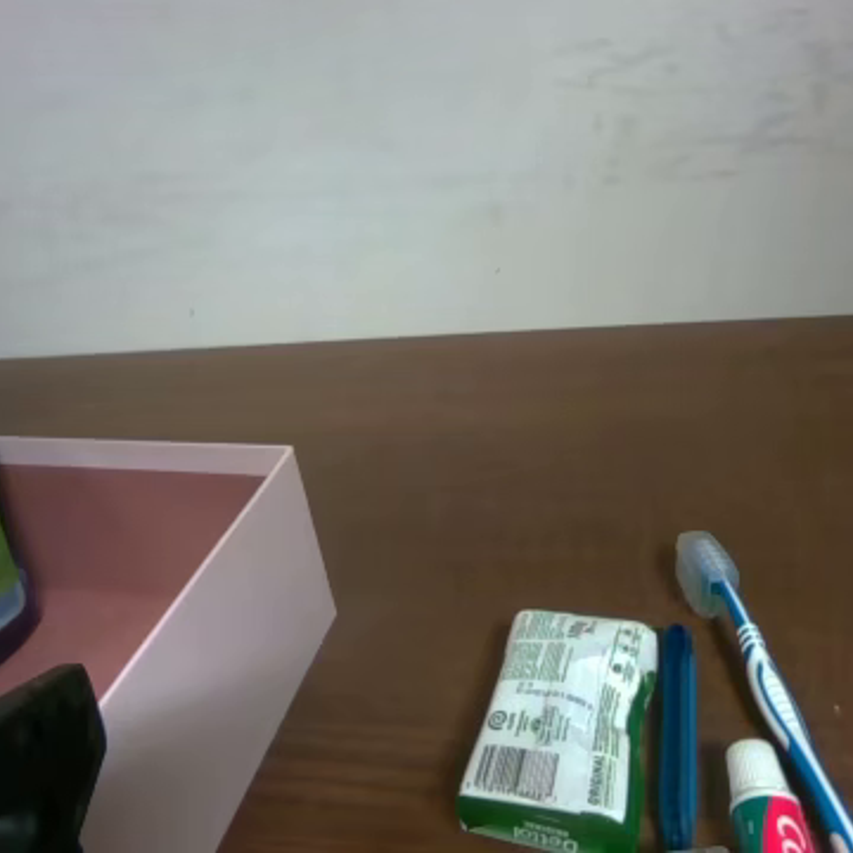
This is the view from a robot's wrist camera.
If a wipe transition reveals the image starting from the right edge, is the gripper revealed after or before the toothpaste tube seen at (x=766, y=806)?
=> after
Would an arrow drawn from the gripper pointing away from the toothpaste tube aim to the right or left?
=> left
